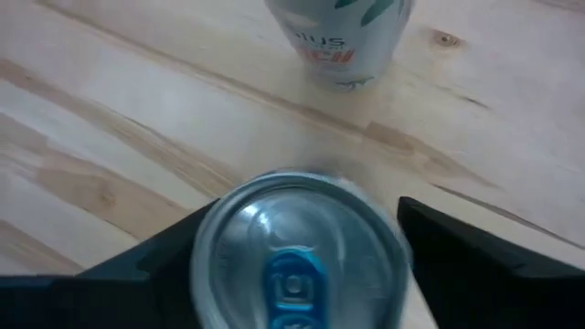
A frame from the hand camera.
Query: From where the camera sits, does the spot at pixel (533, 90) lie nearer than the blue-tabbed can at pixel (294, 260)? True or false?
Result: false
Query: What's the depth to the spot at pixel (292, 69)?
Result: 19.8 cm
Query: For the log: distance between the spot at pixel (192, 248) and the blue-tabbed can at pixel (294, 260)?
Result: 2.6 cm
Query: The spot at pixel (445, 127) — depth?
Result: 18.1 cm
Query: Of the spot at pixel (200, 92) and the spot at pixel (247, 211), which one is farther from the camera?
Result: the spot at pixel (200, 92)
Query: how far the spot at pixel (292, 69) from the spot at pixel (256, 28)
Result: 3.8 cm
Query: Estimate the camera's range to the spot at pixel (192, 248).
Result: 7.3 cm
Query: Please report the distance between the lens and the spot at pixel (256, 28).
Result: 20.1 cm
